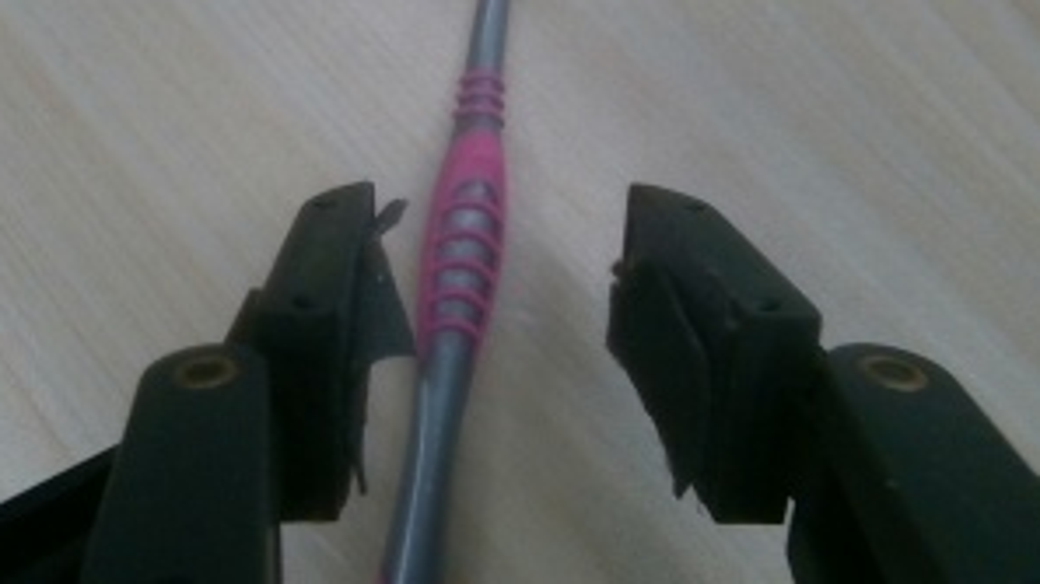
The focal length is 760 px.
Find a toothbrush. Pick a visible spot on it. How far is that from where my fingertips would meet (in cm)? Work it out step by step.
Where the fingertips would meet: pixel (488, 250), depth ~ 11.2 cm
Toothbrush: pixel (484, 145), depth ~ 13.0 cm
Ahead = object depth - fingertip depth = 13.0 - 11.2 = 1.8 cm
Right of the fingertips ~ 0.1 cm
Down from the fingertips ~ -1.7 cm
Straight-line distance = sqrt(ahead**2 + right**2 + down**2) = sqrt(1.8**2 + 0.1**2 + (-1.7)**2) = 2.5 cm
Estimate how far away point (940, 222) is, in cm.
13.3
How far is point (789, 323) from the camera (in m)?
0.07
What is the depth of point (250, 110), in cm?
14.0
